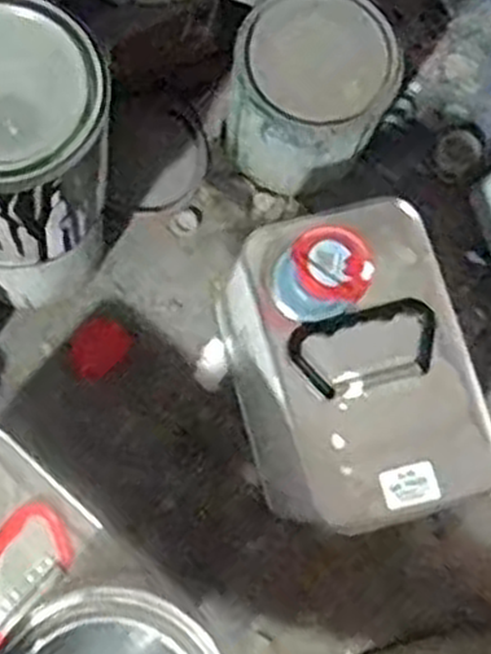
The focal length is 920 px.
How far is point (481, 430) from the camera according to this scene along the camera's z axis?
0.540 metres

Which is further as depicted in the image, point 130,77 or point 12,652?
point 130,77

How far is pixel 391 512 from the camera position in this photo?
20.76 inches

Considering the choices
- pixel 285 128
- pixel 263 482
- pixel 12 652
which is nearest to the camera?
pixel 12 652

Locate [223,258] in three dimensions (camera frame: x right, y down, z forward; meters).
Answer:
(-0.017, -0.052, 0.696)

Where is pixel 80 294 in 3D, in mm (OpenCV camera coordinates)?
(-124, -25, 688)

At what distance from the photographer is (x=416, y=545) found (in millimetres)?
681

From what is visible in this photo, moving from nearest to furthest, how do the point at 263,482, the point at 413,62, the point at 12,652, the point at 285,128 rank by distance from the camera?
the point at 12,652, the point at 285,128, the point at 263,482, the point at 413,62

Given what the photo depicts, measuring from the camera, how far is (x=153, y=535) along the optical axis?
2.153 ft

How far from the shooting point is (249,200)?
0.696m

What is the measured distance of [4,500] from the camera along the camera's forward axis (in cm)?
52.0

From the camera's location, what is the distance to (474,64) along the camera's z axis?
29.82 inches

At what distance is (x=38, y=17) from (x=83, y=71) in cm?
3.4

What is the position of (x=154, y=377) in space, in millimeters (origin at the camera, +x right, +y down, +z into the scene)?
(-68, 37, 683)

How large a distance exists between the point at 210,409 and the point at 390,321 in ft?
0.619

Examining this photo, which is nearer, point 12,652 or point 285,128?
point 12,652

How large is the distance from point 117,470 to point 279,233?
0.744ft

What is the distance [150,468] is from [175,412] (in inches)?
1.72

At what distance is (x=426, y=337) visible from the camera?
543mm

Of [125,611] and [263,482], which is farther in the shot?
[263,482]

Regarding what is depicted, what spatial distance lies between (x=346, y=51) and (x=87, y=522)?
1.098 feet

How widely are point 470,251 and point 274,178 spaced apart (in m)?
0.163

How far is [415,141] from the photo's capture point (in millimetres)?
733
